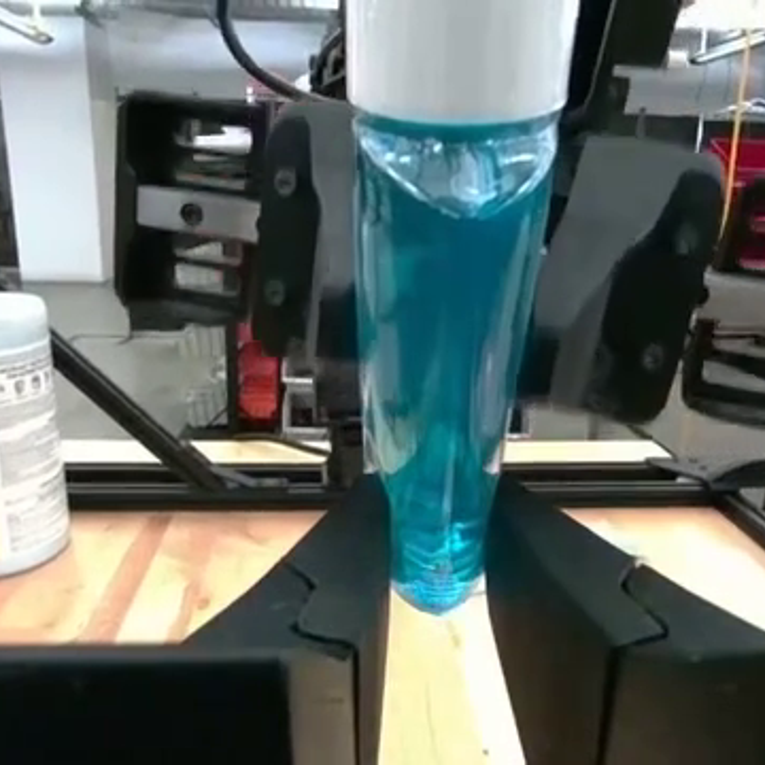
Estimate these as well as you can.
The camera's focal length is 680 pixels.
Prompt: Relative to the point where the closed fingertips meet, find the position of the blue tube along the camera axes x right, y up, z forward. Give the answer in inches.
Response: (0.0, 1.6, -1.5)

